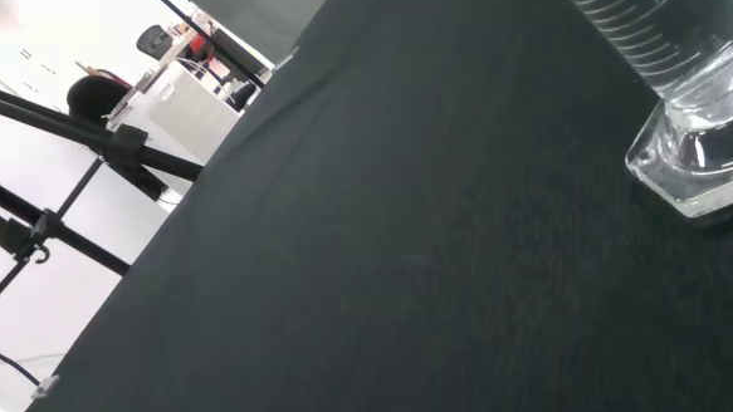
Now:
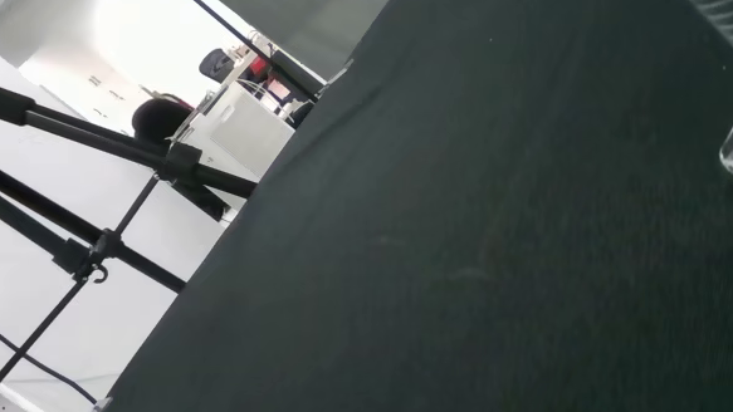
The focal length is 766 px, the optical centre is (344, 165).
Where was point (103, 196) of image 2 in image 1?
[39, 174]
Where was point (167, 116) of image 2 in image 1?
[104, 93]
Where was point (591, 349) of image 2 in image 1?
[515, 325]
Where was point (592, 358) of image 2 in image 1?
[516, 332]
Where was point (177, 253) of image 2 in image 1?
[117, 233]
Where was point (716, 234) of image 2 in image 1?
[620, 227]
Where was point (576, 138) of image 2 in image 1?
[508, 138]
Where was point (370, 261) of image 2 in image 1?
[319, 246]
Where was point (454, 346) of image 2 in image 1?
[398, 322]
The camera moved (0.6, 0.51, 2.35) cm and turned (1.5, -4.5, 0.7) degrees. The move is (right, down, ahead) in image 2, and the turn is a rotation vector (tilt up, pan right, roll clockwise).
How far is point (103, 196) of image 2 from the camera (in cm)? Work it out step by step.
In image 1: (39, 174)
Lens distortion: small
Corrected for the turn = (39, 174) rotated by (-1.5, 4.5, -0.7) degrees = (107, 197)
Disparity in x = 107 - 103 = 4 px, too small to triangulate
Estimated depth ≈ 244.3 cm
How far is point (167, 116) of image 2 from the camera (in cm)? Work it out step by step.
In image 1: (104, 93)
Lens distortion: small
Corrected for the turn = (104, 93) rotated by (-1.5, 4.5, -0.7) degrees = (168, 117)
Disparity in x = 168 - 167 = 1 px, too small to triangulate
Estimated depth ≈ 330.8 cm
